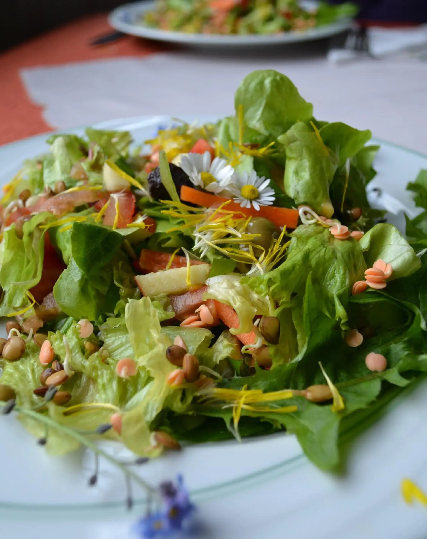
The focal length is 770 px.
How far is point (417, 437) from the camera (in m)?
0.23
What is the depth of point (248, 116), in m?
0.33
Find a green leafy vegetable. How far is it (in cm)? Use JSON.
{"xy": [308, 168], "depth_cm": 29.8}
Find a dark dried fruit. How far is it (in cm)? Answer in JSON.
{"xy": [161, 188], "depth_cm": 29.8}
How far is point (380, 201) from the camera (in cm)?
34.5
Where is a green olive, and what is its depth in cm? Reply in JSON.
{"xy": [263, 232], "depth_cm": 28.6}
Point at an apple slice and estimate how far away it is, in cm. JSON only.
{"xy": [171, 280], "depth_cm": 28.3}
